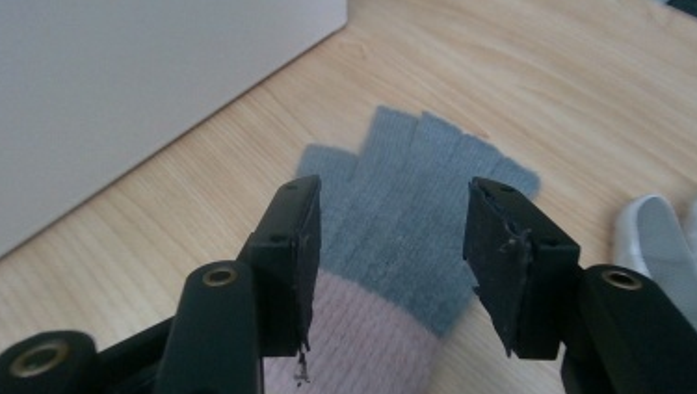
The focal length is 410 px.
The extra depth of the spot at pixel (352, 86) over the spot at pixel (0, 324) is 6.9 cm.
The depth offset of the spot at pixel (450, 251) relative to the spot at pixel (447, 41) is -8.4 cm.
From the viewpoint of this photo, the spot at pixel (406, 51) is 26.1 cm away.
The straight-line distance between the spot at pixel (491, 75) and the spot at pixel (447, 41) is 3.9 cm.
